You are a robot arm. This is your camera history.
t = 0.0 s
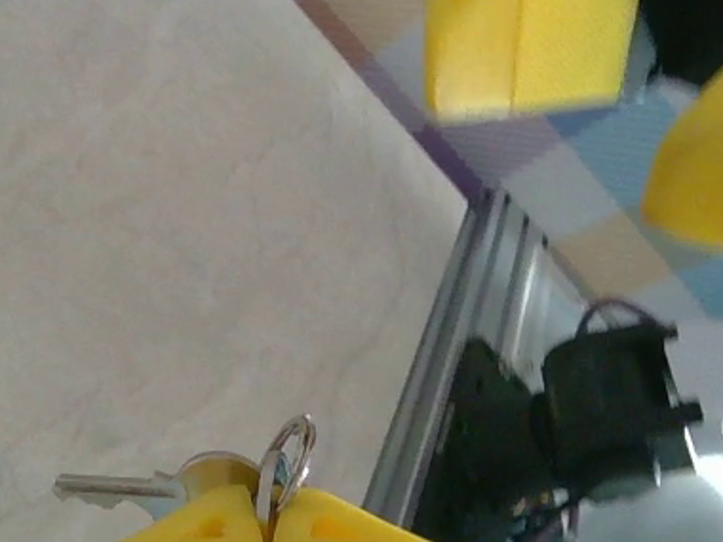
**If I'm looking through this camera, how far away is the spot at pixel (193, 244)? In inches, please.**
16 inches

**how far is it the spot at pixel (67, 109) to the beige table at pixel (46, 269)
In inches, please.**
4 inches

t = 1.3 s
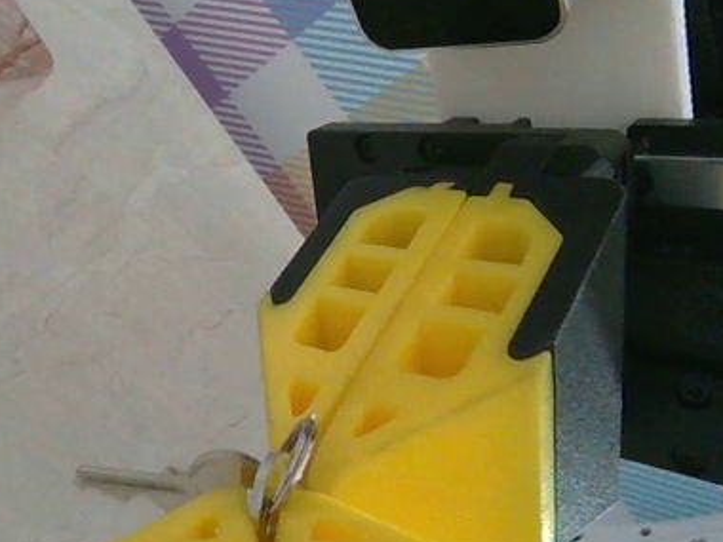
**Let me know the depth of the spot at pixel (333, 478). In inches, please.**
4 inches

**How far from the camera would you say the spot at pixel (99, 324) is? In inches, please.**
17 inches

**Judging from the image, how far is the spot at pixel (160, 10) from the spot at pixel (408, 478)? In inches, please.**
28 inches

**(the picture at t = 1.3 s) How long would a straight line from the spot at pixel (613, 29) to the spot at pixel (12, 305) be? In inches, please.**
14 inches

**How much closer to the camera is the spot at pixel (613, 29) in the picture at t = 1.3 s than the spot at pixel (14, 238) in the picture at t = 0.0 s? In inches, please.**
8 inches

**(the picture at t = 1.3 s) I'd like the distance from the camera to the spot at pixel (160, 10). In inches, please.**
28 inches

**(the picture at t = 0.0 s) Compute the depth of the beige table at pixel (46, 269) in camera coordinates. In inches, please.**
13 inches

